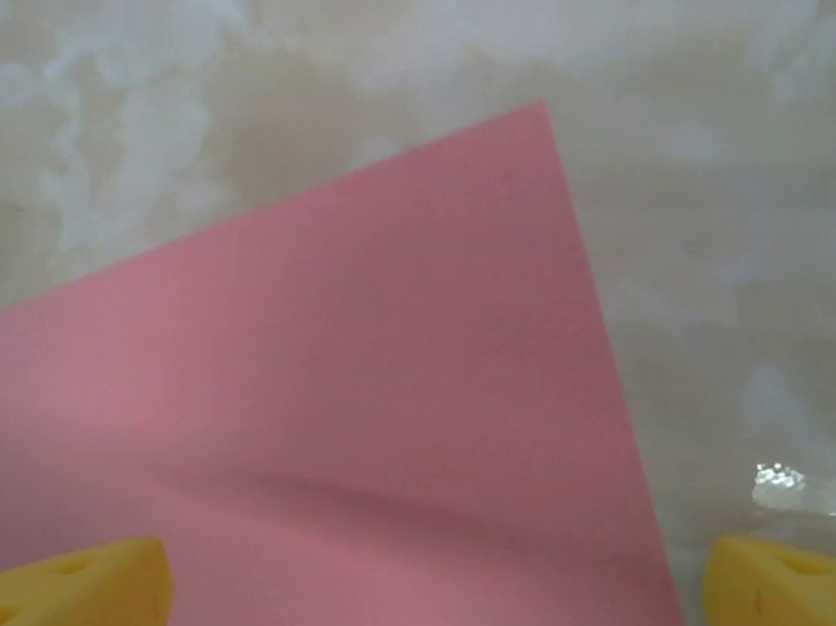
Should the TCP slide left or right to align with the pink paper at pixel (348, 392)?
Left, I think.
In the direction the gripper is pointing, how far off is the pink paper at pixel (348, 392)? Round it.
That'd be 3 cm.
